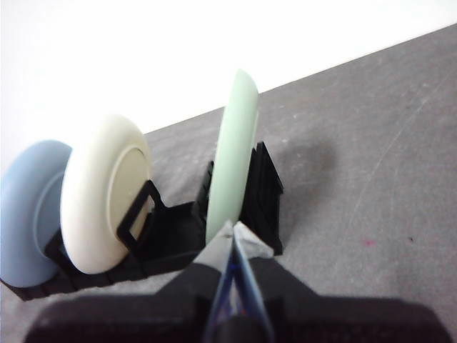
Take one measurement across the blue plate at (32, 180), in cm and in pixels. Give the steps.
Real span: about 18.3 cm
Opposite edges: (22, 286), (38, 142)
Span in pixels = sqrt((38 - 22)^2 + (286 - 142)^2) = 145 px
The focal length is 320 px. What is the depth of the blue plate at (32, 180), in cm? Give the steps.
Depth = focal length * real span / span in pixels = 320 * 18.3 / 145 = 40.4 cm
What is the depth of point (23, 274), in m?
0.395
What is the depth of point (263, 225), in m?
0.328
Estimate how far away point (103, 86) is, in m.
0.838
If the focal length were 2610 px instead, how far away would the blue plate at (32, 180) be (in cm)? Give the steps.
Depth = focal length * real span / span in pixels = 2610 * 18.3 / 145 = 329.4 cm
